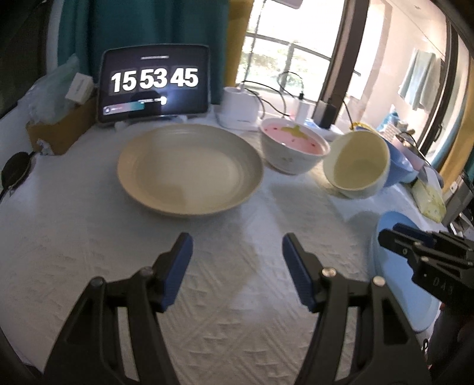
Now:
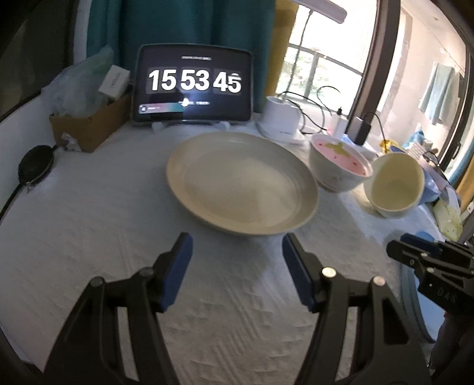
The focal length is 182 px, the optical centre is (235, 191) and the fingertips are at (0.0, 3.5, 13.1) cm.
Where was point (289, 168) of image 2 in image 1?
[240, 153]
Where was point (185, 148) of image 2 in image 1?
[136, 144]
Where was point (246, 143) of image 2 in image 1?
[197, 133]
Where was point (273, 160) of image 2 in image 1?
[224, 147]
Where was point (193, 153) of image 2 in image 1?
[143, 148]
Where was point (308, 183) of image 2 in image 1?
[256, 166]
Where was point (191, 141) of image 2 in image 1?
[143, 136]
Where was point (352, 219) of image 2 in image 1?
[308, 201]
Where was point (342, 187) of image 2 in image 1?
[296, 168]
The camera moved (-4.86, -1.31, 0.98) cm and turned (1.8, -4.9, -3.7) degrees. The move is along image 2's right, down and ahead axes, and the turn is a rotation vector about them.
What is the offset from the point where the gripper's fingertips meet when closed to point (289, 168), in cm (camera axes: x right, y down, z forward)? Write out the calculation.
In image 1: (240, 153)
Lens distortion: too large to triangulate
Estimated depth ≈ 26.8 cm
Right of the camera ≈ 8.3 cm
Down from the camera ≈ -3.6 cm
From the fingertips = (right, down, depth) − fingertips = (8.3, -3.6, 26.8) − (0.0, 3.5, 13.1) = (8.3, -7.1, 13.7) cm
Would the fingertips close on that exact spot? no
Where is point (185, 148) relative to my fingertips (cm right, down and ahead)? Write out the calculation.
In image 1: (136, 144)
Lens distortion: too large to triangulate
Estimated depth ≈ 24.0 cm
Right of the camera ≈ -6.9 cm
Down from the camera ≈ -5.9 cm
From the fingertips = (right, down, depth) − fingertips = (-6.9, -5.9, 24.0) − (0.0, 3.5, 13.1) = (-6.9, -9.4, 10.9) cm
Would the fingertips close on that exact spot? no
